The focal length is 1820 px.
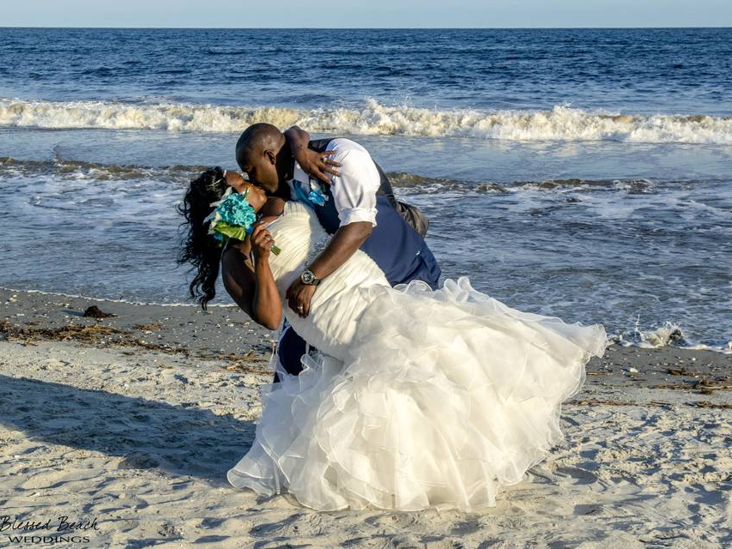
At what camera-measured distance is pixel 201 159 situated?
1467 inches

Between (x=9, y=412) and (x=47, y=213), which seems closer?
(x=9, y=412)

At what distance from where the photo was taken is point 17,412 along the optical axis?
10.6 m

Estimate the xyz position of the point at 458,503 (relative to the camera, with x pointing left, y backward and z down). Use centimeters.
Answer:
(-40, -776, 98)

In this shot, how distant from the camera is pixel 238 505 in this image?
7.90 metres

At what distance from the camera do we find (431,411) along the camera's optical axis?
7.58m

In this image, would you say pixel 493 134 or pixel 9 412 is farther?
pixel 493 134

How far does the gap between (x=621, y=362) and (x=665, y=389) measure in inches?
48.6

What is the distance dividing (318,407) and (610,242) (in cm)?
1444

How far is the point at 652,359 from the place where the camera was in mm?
14281

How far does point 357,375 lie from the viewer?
7.55 meters

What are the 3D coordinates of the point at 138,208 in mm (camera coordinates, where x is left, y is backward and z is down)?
(3305, -26418, -954)

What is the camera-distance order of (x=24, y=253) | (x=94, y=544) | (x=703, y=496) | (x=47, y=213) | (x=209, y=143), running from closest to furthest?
(x=94, y=544)
(x=703, y=496)
(x=24, y=253)
(x=47, y=213)
(x=209, y=143)

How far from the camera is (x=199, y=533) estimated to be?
7.26 meters

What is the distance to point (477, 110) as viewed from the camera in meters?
52.6

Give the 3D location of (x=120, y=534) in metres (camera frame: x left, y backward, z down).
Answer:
(0.97, -7.19, 1.03)

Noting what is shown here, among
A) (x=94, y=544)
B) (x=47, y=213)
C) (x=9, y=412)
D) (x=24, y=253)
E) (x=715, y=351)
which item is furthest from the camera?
(x=47, y=213)

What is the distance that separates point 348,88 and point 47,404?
5891cm

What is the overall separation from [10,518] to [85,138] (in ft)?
125

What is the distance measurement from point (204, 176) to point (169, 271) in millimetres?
11420

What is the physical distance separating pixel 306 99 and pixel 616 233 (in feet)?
129

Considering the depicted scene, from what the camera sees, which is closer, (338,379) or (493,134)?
(338,379)

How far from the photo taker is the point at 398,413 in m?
7.51
